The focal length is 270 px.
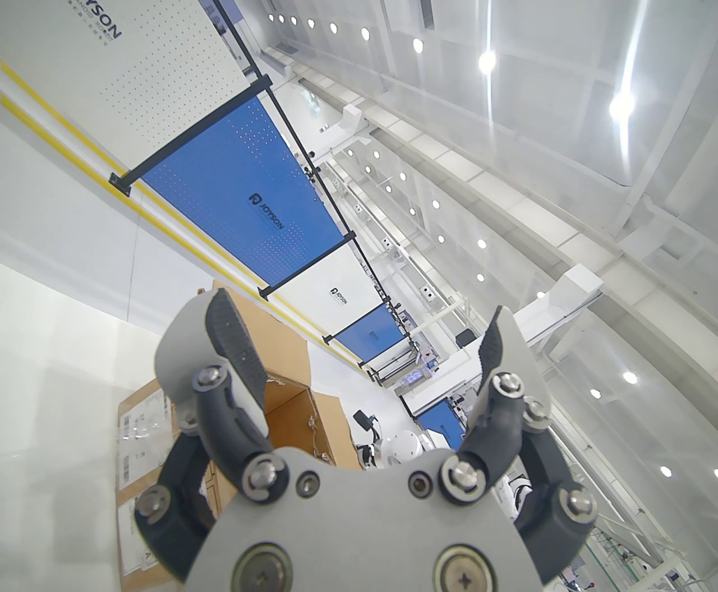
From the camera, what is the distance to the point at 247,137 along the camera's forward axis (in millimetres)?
1809

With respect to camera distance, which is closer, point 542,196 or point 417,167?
point 542,196

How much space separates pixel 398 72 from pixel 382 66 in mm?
557

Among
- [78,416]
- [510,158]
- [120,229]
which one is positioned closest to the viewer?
[78,416]

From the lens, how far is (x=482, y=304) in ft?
22.803

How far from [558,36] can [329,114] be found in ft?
19.819

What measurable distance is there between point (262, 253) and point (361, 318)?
1.835 m

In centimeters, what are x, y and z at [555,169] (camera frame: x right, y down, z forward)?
(296.4, -199.0, 403.1)

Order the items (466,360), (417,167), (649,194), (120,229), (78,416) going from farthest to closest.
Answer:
1. (417,167)
2. (466,360)
3. (649,194)
4. (120,229)
5. (78,416)

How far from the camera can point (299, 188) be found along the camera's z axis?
2215 mm

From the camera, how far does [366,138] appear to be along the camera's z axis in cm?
747.4

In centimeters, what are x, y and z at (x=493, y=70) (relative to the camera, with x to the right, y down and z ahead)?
(196.6, -346.5, 389.3)

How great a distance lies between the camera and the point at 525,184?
4.622 m

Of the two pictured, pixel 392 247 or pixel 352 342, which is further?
pixel 392 247

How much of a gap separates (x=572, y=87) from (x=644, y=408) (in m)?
5.409

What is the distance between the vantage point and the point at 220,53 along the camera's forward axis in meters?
1.447

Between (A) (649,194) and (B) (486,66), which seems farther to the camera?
(B) (486,66)

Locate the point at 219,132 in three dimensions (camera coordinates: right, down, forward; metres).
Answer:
(-0.968, -1.092, 1.718)

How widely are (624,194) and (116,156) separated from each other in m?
5.346

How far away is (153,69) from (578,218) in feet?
17.279

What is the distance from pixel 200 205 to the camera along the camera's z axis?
1.991 m

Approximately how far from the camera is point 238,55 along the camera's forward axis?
59.10 inches

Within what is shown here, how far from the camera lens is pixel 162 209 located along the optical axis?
1.910m
